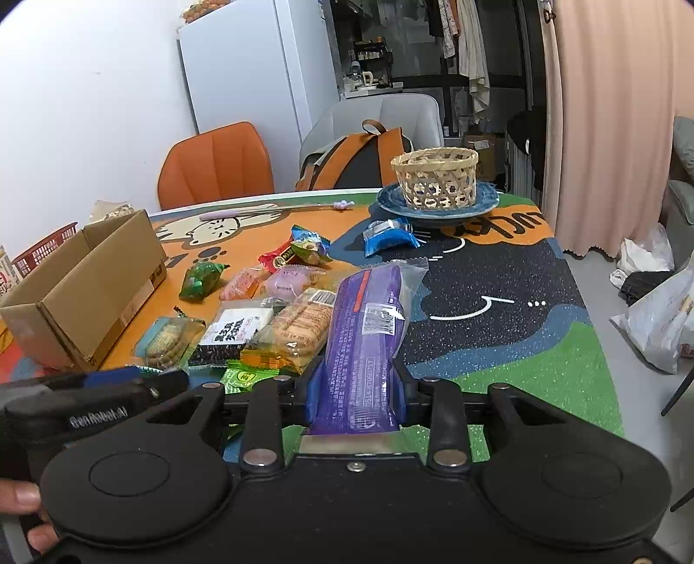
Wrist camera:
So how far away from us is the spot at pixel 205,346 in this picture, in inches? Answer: about 8.9in
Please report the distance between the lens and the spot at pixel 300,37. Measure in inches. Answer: about 36.8in
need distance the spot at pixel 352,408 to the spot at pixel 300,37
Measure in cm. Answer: about 129.1cm
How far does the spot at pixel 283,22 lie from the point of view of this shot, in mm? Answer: about 862mm
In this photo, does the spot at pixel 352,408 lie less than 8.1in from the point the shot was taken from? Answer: yes
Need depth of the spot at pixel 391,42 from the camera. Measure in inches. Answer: about 99.4in
